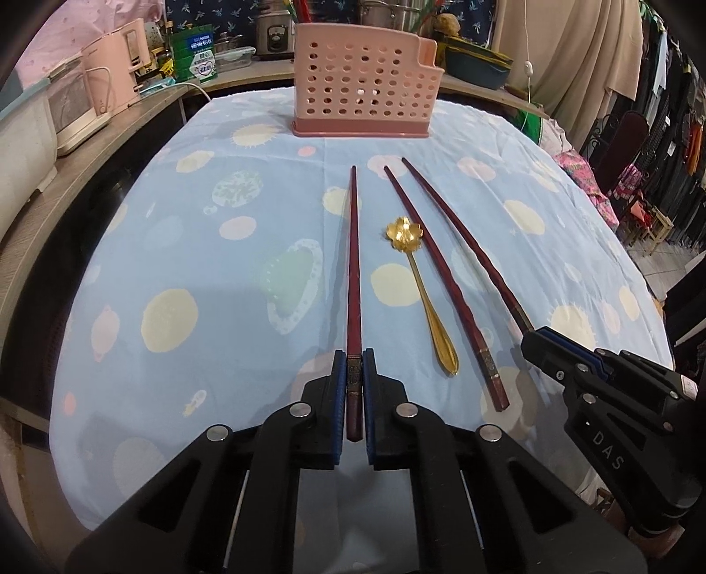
Can you tell if the spot at pixel (252, 238) is closer to the camera than the spot at pixel (170, 140)? -> yes
Report the depth value at the spot at pixel (320, 413). Answer in m. -> about 0.077 m
Please report the distance between the lens and the spot at pixel (539, 326). Answer in m. -> about 0.167 m
